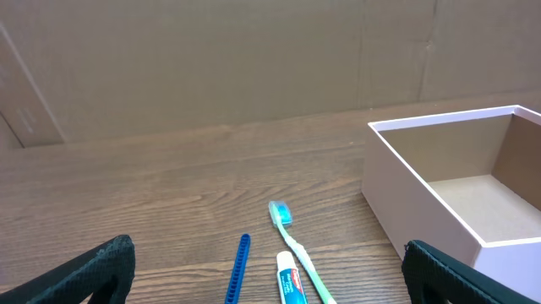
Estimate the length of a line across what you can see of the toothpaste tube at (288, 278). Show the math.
True span ~ 1.9 cm
Edge pixels: (278, 280), (299, 276)
Span in pixels = sqrt((299 - 278)**2 + (280 - 276)**2) = 21 px
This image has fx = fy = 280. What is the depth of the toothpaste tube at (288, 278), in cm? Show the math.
Distance = focal length * true span / span in pixels = 280 * 1.9 / 21 = 25.3 cm
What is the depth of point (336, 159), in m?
0.449
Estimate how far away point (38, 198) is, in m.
0.428
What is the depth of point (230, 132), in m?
0.577
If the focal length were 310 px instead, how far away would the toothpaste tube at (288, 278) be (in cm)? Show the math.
Distance = focal length * true span / span in pixels = 310 * 1.9 / 21 = 28.0 cm
